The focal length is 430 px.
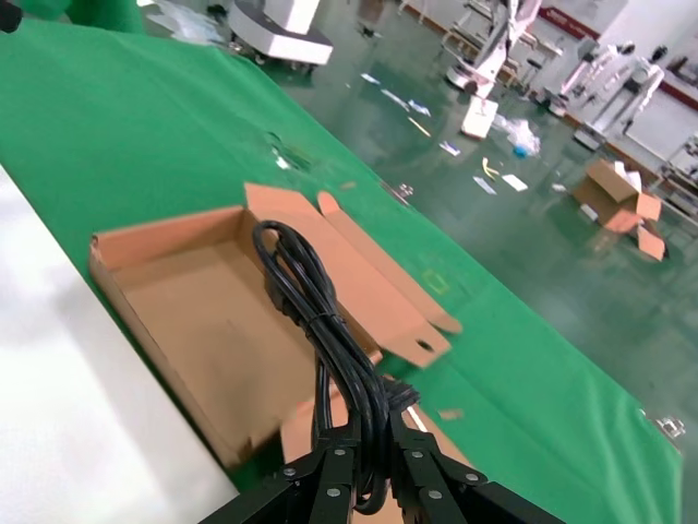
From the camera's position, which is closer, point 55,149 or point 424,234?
point 55,149

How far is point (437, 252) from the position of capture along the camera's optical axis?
2.467 feet

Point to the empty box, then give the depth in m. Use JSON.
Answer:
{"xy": [208, 317], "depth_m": 0.445}

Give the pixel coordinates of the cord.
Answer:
(317, 317)

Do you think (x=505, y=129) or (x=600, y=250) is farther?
(x=505, y=129)

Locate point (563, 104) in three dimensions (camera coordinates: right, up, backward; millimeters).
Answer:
(3487, 2642, -6971)

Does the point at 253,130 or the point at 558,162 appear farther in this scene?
the point at 558,162

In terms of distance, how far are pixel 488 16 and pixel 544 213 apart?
12.909 ft

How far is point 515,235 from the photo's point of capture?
3063 millimetres

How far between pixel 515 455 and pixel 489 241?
2.435 m

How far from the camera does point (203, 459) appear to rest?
0.337m

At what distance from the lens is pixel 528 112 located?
20.227ft

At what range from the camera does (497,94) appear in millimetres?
6159

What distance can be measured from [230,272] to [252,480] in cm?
24.0

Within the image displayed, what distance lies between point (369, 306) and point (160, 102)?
49.4 centimetres

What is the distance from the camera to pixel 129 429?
1.080ft

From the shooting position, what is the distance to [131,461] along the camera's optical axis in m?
0.314

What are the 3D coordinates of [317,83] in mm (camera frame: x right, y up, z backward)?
(-264, 1434, -3369)

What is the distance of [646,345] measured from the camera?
2.795 metres
